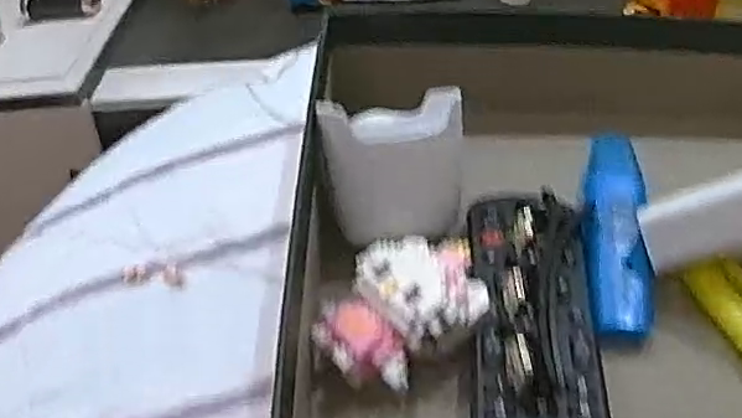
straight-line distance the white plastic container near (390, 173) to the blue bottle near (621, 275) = 3.6 inches
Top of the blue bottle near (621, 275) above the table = 0.9 inches
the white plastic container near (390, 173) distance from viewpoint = 10.7 inches
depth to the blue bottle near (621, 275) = 10.6 inches
